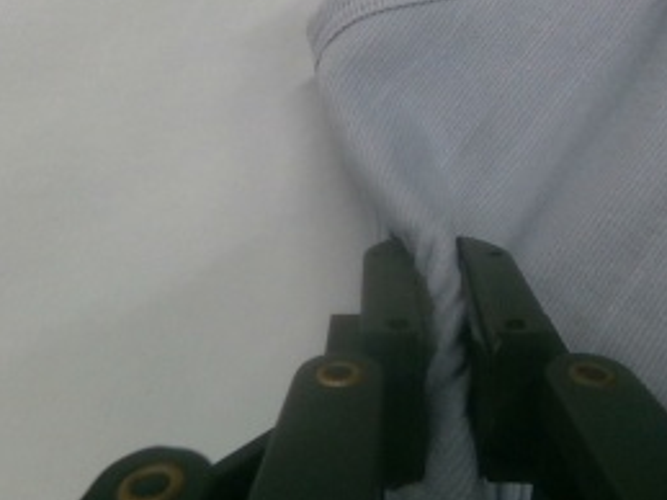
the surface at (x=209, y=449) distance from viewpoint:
11 cm
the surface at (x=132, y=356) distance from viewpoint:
11 cm
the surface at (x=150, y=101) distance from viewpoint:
13 cm
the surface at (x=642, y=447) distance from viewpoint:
6 cm
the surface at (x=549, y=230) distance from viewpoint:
13 cm
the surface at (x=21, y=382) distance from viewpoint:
11 cm
